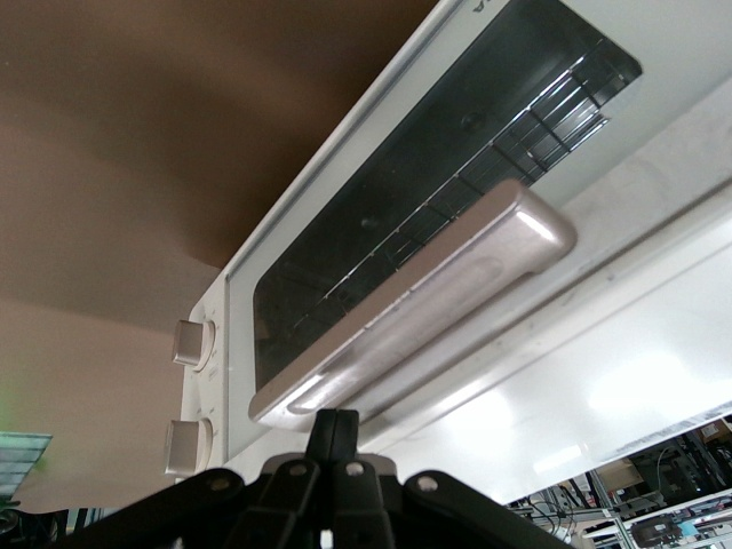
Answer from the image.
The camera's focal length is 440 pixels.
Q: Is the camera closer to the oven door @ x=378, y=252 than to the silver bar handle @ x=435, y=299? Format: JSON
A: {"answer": false}
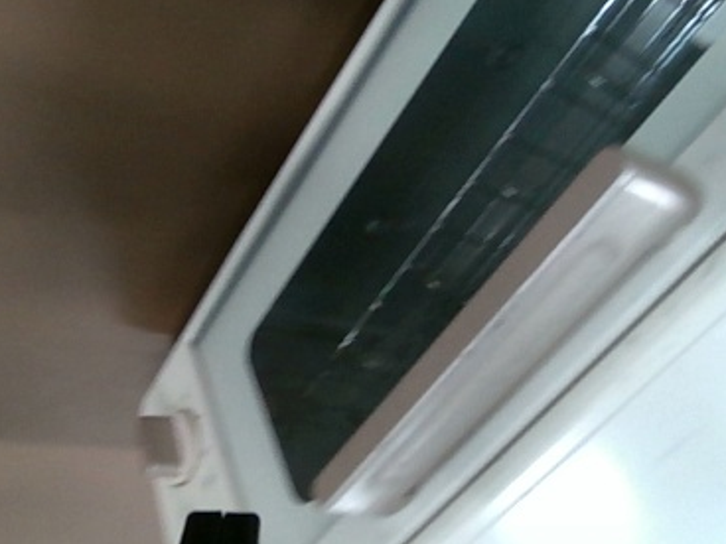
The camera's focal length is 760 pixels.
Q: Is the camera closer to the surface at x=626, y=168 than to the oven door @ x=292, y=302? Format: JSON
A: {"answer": true}
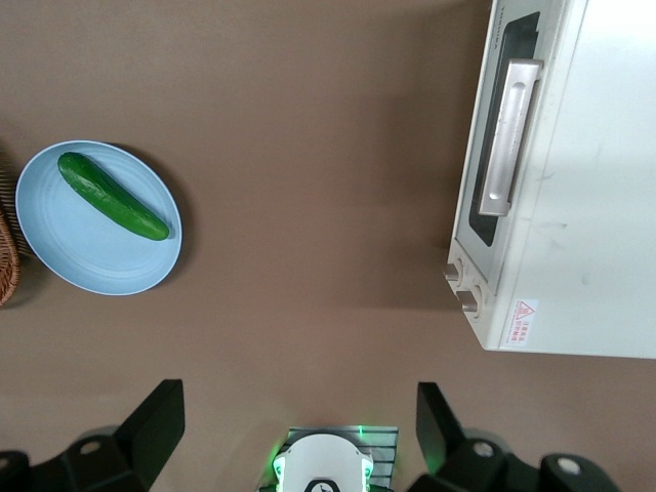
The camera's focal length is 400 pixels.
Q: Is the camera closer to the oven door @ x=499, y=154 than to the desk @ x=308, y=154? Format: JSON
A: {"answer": true}
